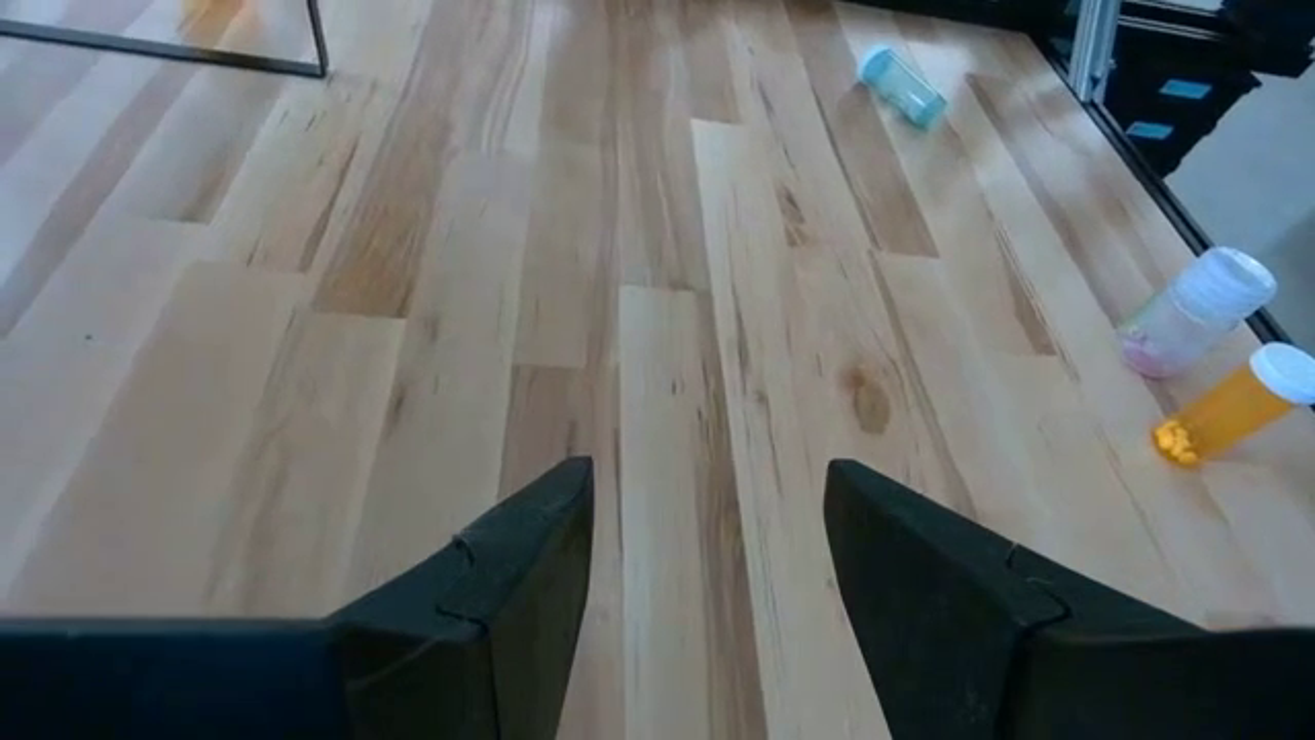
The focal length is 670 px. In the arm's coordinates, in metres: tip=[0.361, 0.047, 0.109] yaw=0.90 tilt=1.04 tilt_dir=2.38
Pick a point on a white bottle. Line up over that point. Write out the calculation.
White bottle: at (1225, 286)
Spot straight below the gripper: (629, 693)
Error right in the picture ~ 0.253 m
Error up in the picture ~ 0.162 m
Picture right, in the arm's axes = (cos(yaw), sin(yaw)) = (cos(0.90), sin(0.90)) = (0.622, 0.783)
Picture up, in the arm's axes = (-sin(yaw), cos(yaw)) = (-0.783, 0.622)
Move = error right * picture right + error up * picture up = 0.253 * (0.622, 0.783) + 0.162 * (-0.783, 0.622) = (0.031, 0.299) m
New position = tip + move = (0.361, 0.047) + (0.031, 0.299) = (0.392, 0.346) m
Length of the move = sqrt(0.031**2 + 0.299**2) = 0.301 m
Lined up before moving (within 0.02 m)? 0.301 >= 0.02, so no
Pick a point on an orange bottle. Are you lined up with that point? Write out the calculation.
Orange bottle: at (1266, 387)
Spot straight below the gripper: (629, 693)
Error right in the picture ~ 0.243 m
Error up in the picture ~ 0.107 m
Picture right, in the arm's axes = (cos(yaw), sin(yaw)) = (cos(0.90), sin(0.90)) = (0.622, 0.783)
Picture up, in the arm's axes = (-sin(yaw), cos(yaw)) = (-0.783, 0.622)
Move = error right * picture right + error up * picture up = 0.243 * (0.622, 0.783) + 0.107 * (-0.783, 0.622) = (0.067, 0.257) m
New position = tip + move = (0.361, 0.047) + (0.067, 0.257) = (0.428, 0.304) m
Length of the move = sqrt(0.067**2 + 0.257**2) = 0.266 m
Lined up (within 0.02 m)? 0.266 >= 0.02, so no
